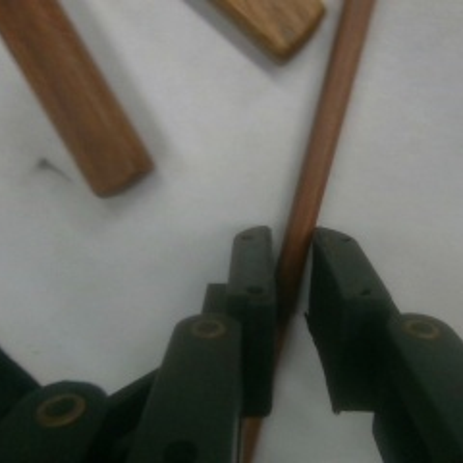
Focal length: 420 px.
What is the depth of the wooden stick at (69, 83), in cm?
9.2
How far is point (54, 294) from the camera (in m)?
0.11
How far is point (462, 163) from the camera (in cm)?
10.6
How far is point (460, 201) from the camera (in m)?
0.11
